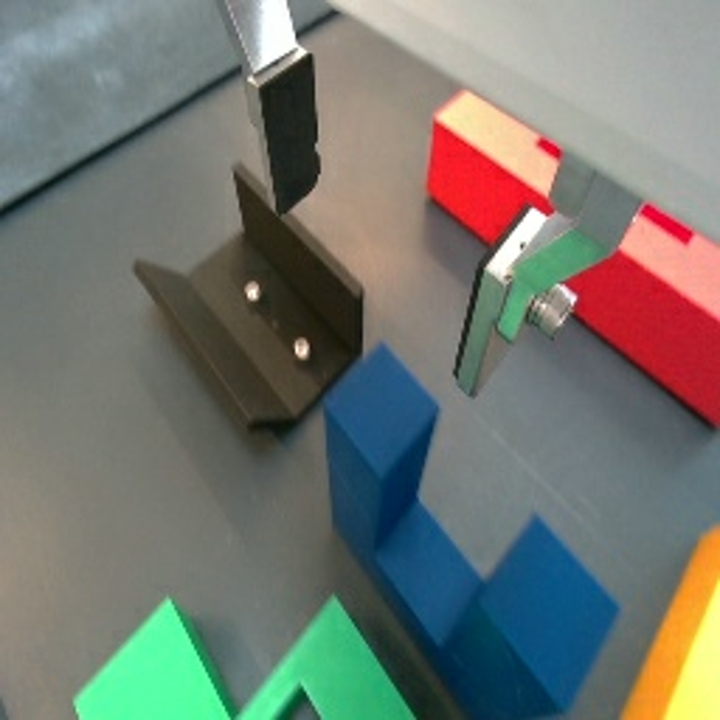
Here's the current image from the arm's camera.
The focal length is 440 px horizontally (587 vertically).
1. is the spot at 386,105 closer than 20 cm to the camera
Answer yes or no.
no
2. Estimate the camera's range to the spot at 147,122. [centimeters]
39.5
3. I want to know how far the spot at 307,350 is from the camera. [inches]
10.7
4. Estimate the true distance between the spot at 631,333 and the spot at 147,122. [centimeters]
40.9
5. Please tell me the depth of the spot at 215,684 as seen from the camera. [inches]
7.3
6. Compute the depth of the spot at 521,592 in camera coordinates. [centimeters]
13.0
